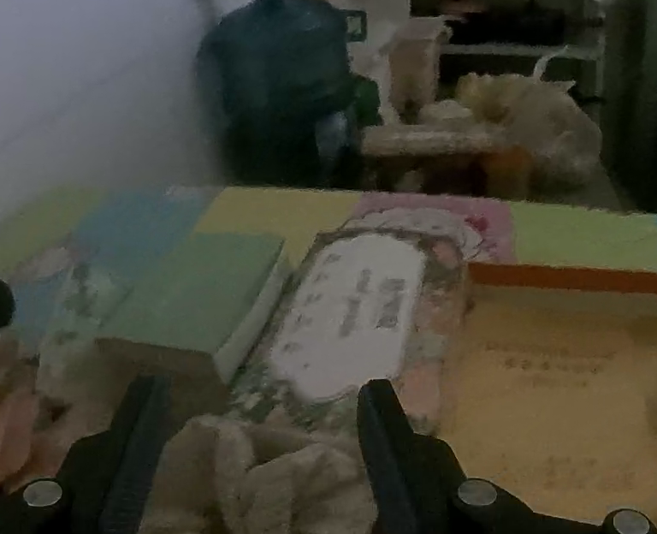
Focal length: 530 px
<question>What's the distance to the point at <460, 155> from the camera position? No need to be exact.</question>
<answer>About 0.93 meters.</answer>
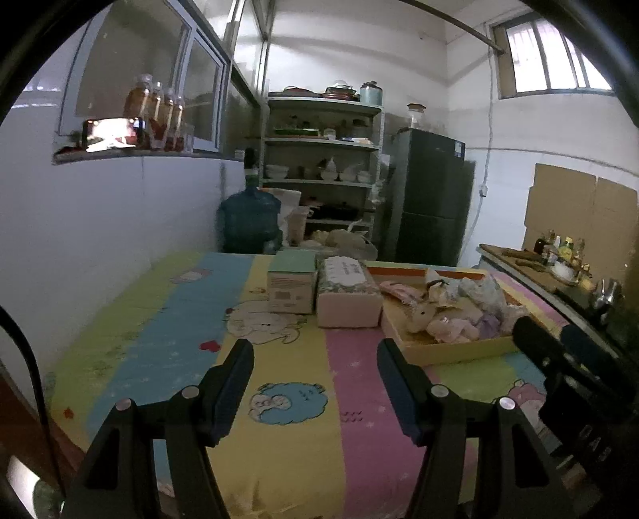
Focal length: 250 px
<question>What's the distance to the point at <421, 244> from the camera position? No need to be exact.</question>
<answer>About 1.99 meters.</answer>
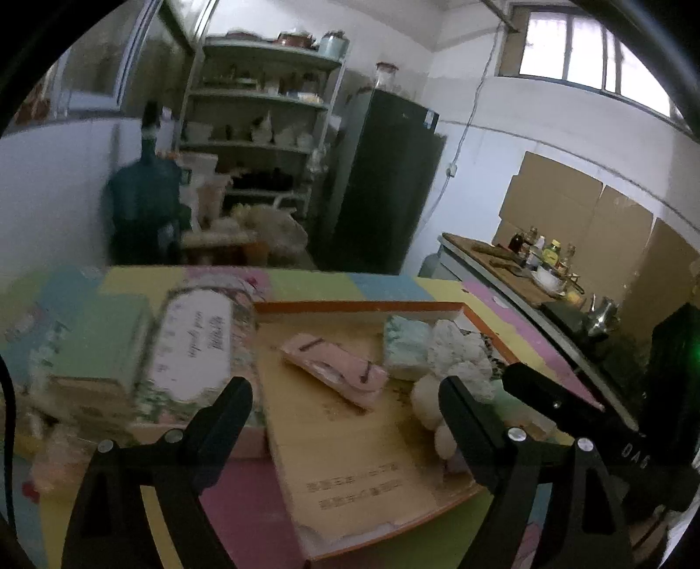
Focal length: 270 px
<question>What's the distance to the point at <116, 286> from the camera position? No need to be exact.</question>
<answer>About 0.25 meters.</answer>
